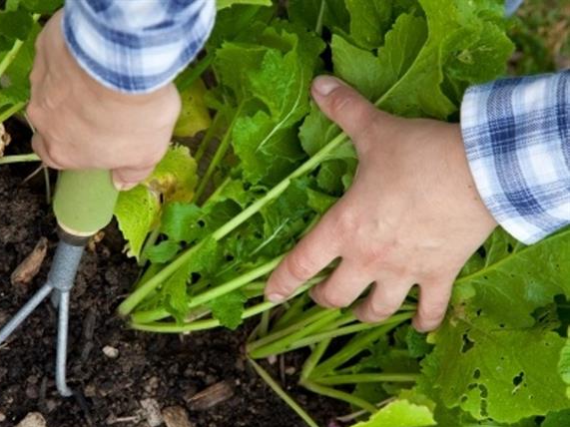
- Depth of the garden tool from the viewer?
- 0.981 m
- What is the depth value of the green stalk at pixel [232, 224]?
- 1.052 m
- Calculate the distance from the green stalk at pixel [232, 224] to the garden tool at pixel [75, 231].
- 0.118 m
